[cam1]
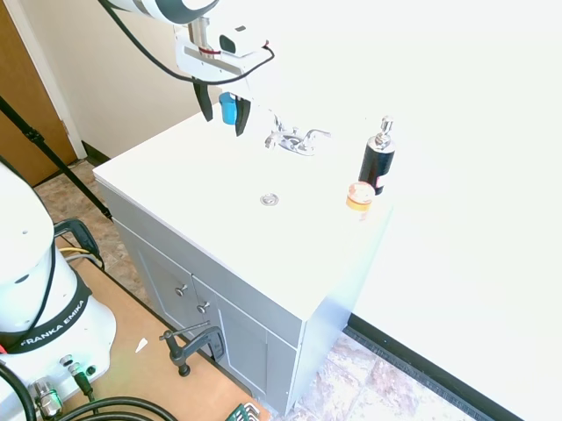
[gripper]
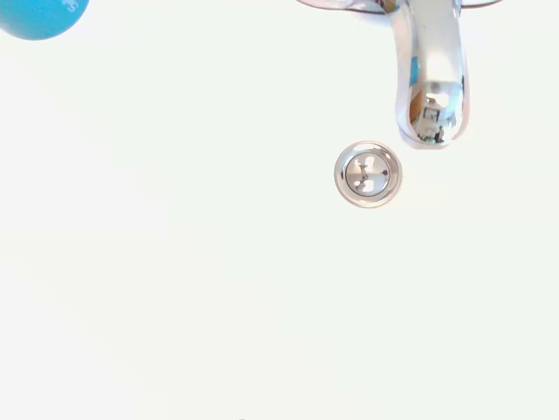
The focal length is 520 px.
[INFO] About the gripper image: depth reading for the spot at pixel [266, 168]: 41 centimetres
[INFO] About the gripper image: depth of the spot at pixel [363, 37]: 42 centimetres
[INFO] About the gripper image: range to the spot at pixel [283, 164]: 41 centimetres
